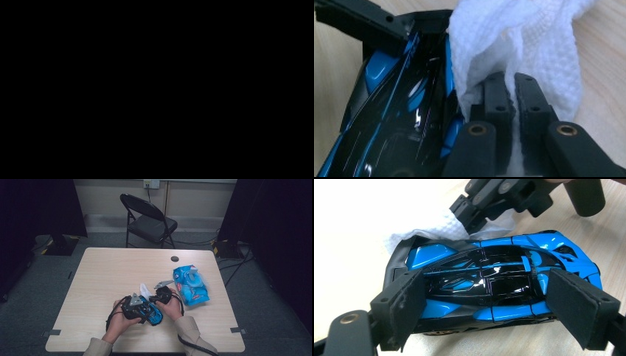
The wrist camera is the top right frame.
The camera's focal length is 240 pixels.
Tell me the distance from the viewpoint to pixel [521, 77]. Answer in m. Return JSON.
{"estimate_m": 0.090}
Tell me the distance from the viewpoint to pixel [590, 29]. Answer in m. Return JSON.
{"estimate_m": 0.125}
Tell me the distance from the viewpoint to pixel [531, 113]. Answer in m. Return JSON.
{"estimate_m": 0.071}
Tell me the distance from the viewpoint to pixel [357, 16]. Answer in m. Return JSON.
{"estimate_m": 0.098}
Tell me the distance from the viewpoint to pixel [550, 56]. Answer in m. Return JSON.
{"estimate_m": 0.097}
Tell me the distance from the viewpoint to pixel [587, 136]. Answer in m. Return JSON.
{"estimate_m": 0.061}
